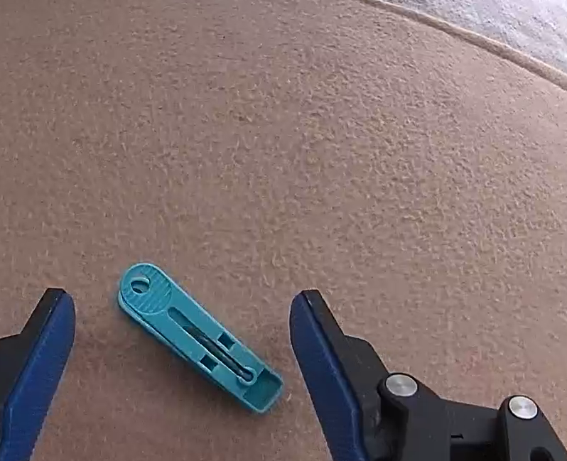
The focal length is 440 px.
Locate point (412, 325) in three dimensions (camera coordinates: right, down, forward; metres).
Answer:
(0.046, 0.033, 0.148)

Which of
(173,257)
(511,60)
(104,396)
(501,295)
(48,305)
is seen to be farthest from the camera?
(511,60)

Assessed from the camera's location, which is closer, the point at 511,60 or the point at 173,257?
the point at 173,257

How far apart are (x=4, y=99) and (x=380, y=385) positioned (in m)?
0.165

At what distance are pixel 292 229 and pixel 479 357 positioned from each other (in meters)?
0.087

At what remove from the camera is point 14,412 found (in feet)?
0.210

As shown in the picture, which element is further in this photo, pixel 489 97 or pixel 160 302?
pixel 489 97

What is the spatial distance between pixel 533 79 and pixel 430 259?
15.3 cm

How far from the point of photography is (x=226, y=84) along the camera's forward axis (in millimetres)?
168

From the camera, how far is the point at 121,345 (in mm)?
123

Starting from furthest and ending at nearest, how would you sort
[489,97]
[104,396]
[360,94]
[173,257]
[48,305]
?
[489,97]
[360,94]
[173,257]
[104,396]
[48,305]

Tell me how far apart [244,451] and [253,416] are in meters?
0.011

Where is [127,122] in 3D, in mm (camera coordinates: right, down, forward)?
(-57, -40, 151)

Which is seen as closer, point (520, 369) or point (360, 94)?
point (520, 369)

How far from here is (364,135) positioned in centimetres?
17.4

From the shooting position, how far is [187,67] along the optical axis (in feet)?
0.550

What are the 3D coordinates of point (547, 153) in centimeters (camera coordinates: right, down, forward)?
(14.3, -3.5, 20.1)

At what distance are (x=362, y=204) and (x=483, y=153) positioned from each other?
7.4 centimetres

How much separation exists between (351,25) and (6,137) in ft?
0.547

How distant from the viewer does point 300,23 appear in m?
0.193

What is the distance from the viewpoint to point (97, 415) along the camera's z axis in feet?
0.372

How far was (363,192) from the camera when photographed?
6.42 inches

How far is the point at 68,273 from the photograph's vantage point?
0.415 feet
